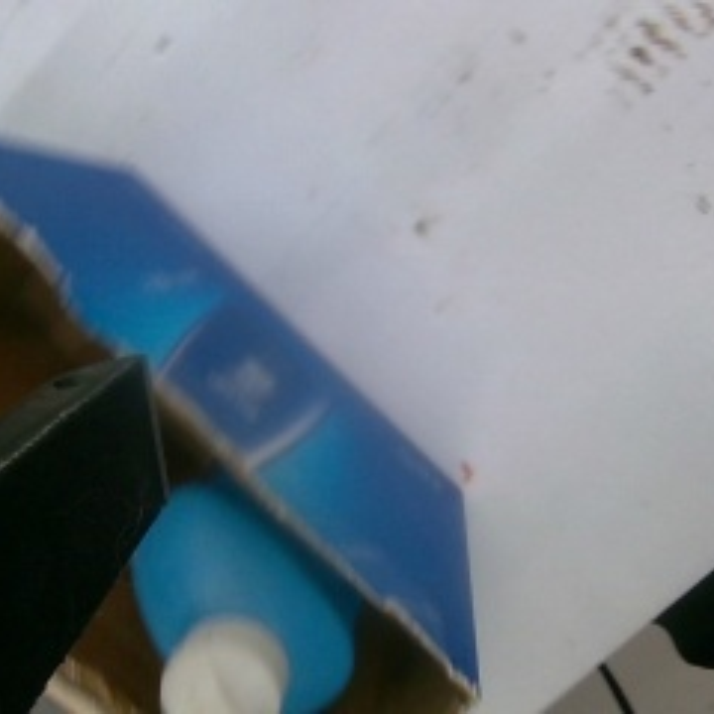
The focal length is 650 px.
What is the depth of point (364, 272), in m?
0.339
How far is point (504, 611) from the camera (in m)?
0.380
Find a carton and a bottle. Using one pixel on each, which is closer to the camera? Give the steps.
Carton: pixel (275, 403), depth ≈ 24.3 cm
Bottle: pixel (233, 658), depth ≈ 17.5 cm
Depths: 17.5 < 24.3
Closer to the camera: bottle
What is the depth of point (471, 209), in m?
0.331
